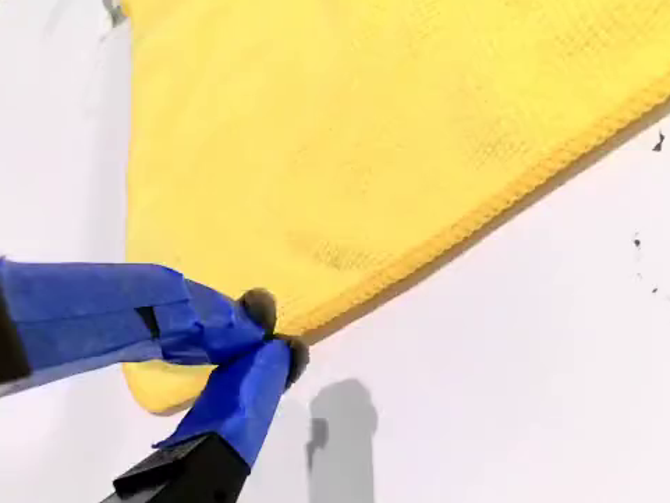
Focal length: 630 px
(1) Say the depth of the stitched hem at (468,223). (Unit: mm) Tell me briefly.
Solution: 142 mm.
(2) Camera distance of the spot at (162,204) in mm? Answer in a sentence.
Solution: Its depth is about 246 mm.
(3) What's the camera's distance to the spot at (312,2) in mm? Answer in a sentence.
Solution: It's 215 mm away.
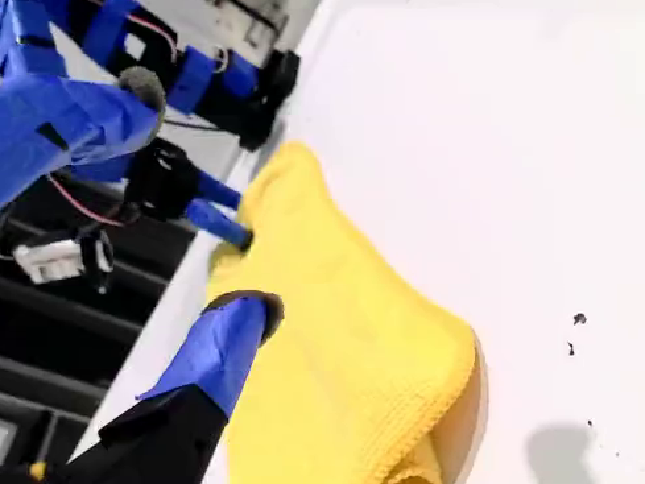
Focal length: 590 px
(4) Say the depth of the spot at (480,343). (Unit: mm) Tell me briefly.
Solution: 187 mm.
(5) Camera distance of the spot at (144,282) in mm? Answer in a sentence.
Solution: Its depth is about 1506 mm.
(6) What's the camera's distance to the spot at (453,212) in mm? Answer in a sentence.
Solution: It's 231 mm away.
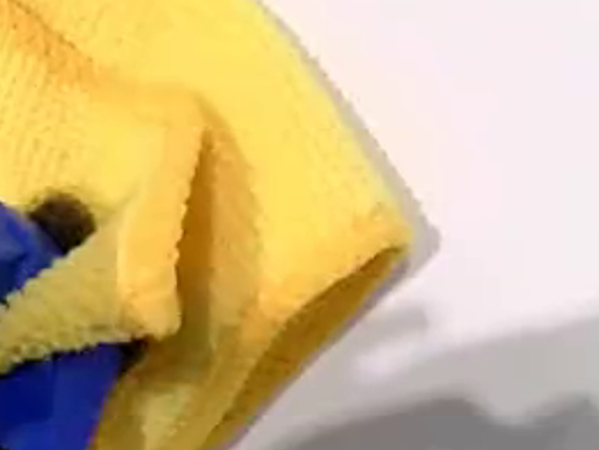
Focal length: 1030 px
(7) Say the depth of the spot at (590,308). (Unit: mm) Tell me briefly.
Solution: 147 mm.
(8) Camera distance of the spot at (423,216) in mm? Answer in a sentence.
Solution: Its depth is about 149 mm.
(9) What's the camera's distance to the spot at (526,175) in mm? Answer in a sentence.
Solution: It's 142 mm away.
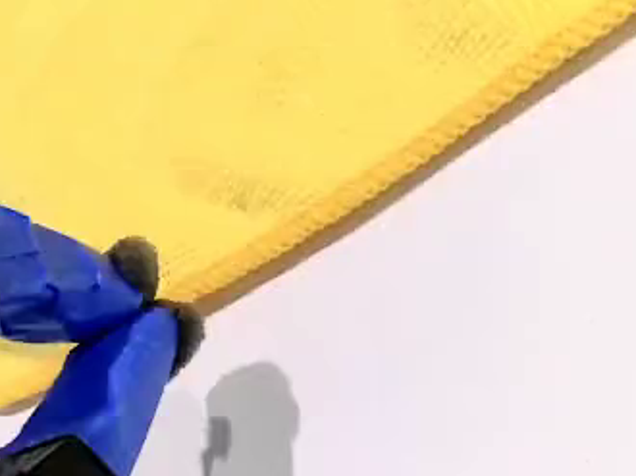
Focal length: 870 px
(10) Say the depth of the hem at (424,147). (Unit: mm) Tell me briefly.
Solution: 144 mm.
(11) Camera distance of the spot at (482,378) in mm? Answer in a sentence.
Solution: Its depth is about 129 mm.
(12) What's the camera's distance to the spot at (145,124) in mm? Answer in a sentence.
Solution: It's 194 mm away.
